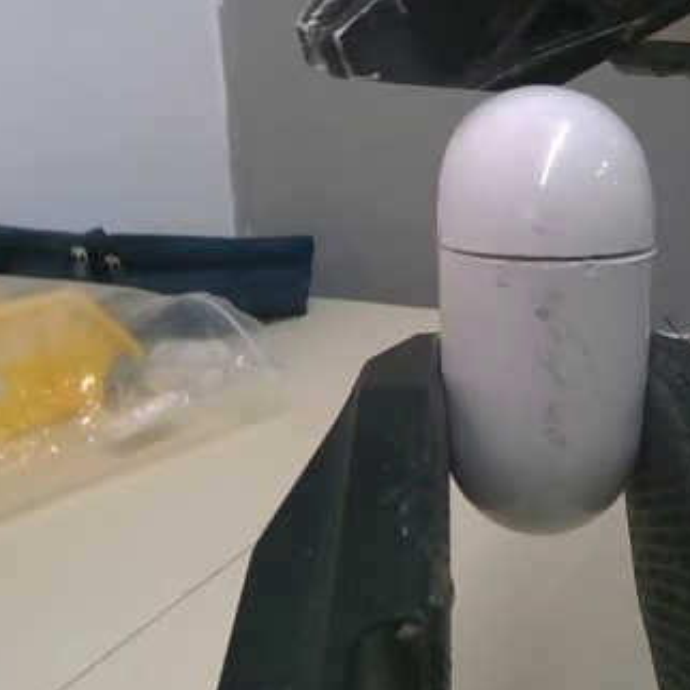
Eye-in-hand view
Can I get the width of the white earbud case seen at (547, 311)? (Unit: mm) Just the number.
20

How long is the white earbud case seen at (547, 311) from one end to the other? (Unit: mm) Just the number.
44

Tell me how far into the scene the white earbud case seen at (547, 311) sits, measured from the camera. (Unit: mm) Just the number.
75

